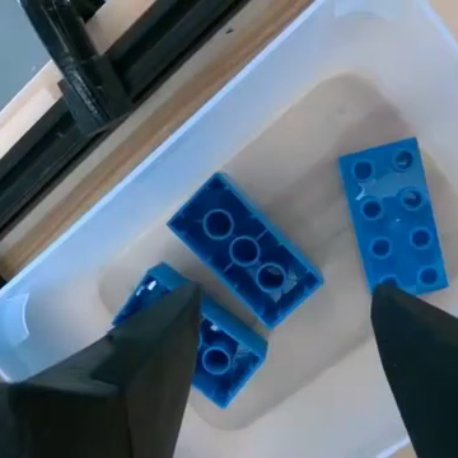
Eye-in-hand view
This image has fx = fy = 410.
**Would the small blue plastic brick at pixel <225, 230> be too wide to fit between fingers spread 10mm apart?**
Yes

**Which way in the image, up or down, should the robot move the blue block at pixel <232, 350> to put it at the small blue plastic brick at pixel <225, 230>?**
Up

